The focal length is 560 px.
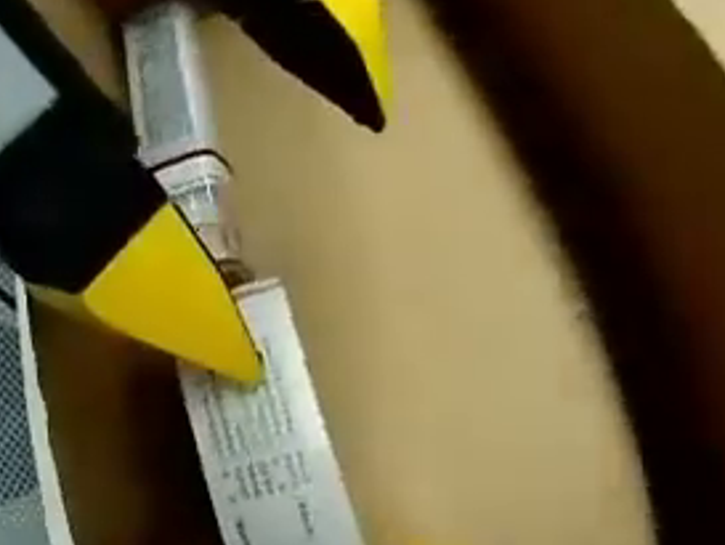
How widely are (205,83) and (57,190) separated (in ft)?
0.480

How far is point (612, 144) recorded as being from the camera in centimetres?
14.8

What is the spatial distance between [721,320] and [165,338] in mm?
127

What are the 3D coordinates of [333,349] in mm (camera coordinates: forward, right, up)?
(177, -9, -24)

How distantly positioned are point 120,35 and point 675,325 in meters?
0.230

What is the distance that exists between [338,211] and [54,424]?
120mm

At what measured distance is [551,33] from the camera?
15.6 centimetres

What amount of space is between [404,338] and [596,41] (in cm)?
10.6

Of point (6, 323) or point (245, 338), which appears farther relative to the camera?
point (6, 323)

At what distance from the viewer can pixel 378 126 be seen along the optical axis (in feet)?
0.464

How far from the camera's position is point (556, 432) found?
0.158m

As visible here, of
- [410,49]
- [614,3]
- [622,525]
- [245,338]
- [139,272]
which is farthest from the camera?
[410,49]

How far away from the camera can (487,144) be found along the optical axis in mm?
188

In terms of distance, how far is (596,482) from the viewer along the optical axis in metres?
0.151

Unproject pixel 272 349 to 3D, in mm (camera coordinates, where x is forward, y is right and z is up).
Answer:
(111, -18, -16)

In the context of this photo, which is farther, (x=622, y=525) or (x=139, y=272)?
(x=622, y=525)

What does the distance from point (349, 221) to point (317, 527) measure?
111 mm

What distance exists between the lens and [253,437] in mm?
104

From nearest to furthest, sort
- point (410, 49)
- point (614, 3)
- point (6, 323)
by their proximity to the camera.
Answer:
1. point (614, 3)
2. point (410, 49)
3. point (6, 323)

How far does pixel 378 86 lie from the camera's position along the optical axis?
12.8 centimetres

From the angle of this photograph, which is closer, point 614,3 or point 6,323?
point 614,3

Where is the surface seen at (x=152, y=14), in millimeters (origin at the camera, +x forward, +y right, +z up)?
(200, -83, 107)

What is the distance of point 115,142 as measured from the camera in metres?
0.070
